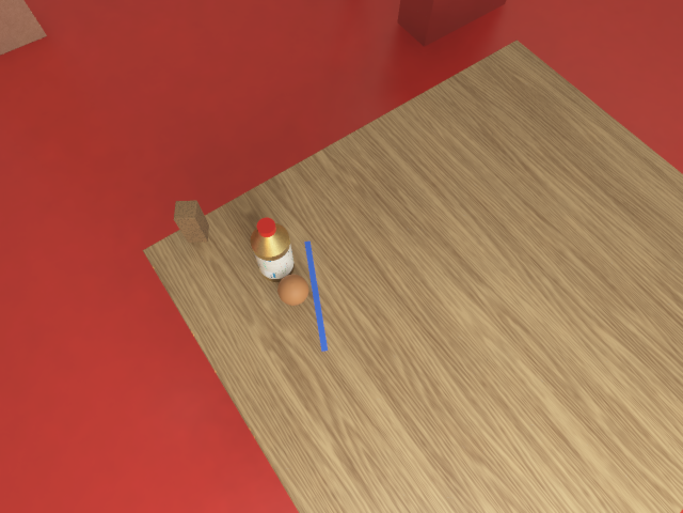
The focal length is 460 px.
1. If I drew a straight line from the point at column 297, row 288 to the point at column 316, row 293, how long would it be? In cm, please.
6.0
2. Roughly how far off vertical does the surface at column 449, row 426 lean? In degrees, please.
90
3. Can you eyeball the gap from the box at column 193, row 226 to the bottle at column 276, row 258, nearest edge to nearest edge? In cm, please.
11.5
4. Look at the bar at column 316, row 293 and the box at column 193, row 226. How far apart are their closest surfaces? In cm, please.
19.1
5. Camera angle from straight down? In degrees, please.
25
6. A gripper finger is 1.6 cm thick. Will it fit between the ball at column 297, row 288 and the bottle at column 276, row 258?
no
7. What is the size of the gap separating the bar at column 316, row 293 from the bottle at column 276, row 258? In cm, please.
2.6
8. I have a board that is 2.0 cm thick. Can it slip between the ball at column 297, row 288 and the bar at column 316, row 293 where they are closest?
no
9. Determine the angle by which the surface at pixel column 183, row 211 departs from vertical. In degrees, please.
90
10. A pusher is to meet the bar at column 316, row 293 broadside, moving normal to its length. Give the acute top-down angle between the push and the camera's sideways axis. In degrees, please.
12
